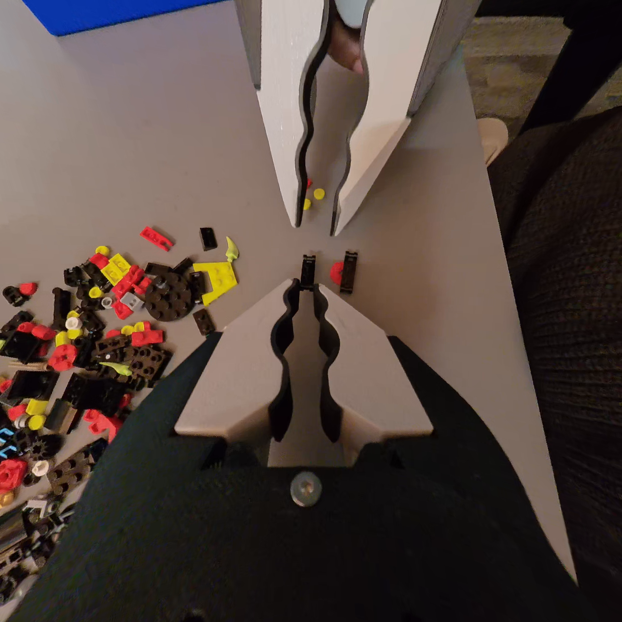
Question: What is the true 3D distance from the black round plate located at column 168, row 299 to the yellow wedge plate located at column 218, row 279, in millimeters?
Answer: About 34 millimeters

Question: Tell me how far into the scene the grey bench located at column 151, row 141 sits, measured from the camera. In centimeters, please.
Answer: About 20.8 centimeters

